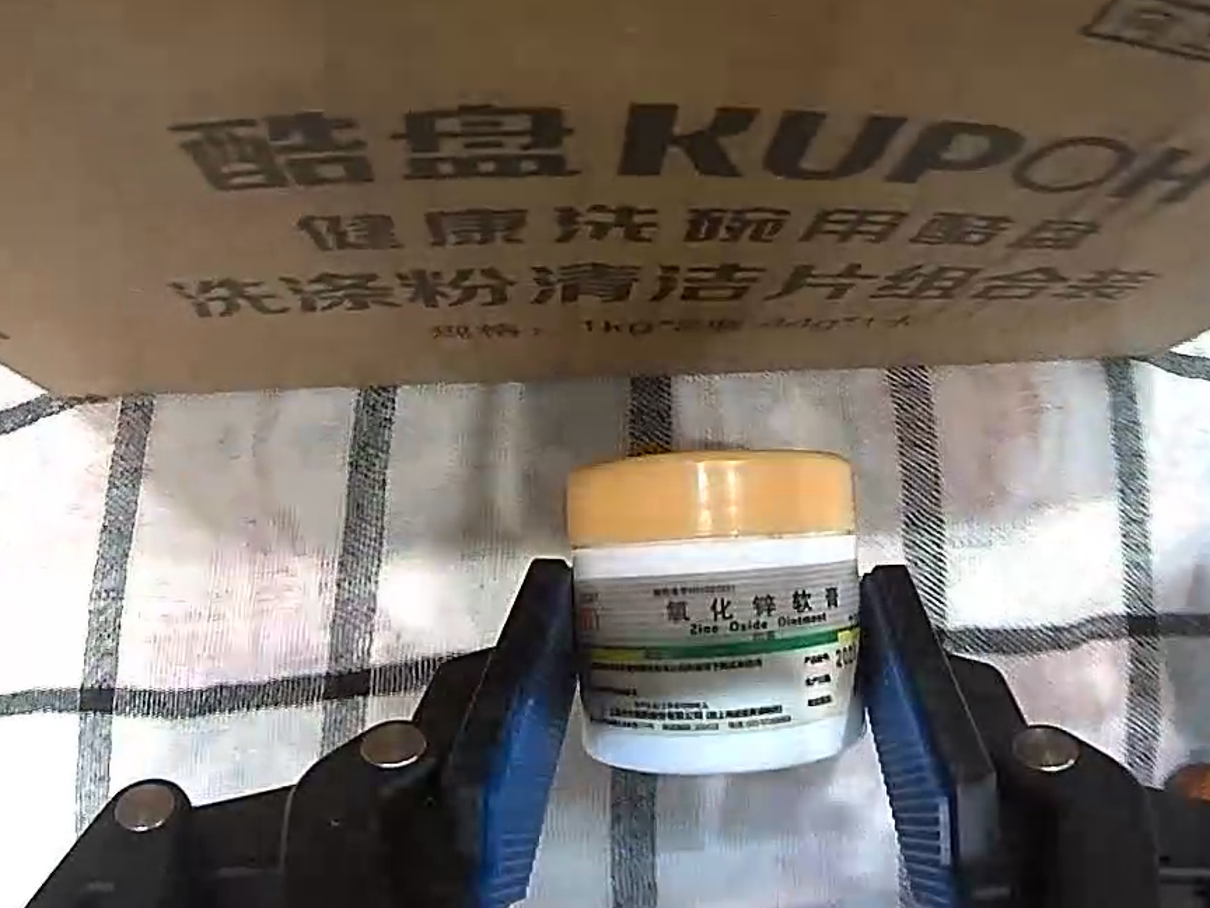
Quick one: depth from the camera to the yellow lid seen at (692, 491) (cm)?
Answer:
Around 10.6 cm.
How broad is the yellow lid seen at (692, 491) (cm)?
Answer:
I'd put it at 1.1 cm.
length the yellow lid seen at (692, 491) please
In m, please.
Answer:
around 0.038 m
